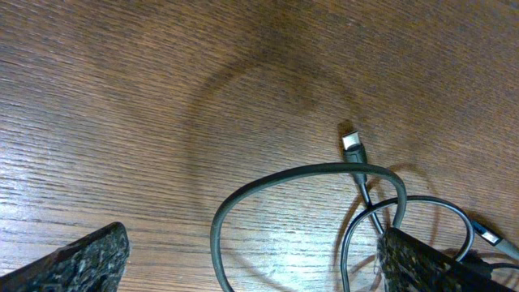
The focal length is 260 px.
Q: State the distance between the gripper fingertips and the metallic plug @ (351,140). I need it in cm. Digits only.
A: 7.0
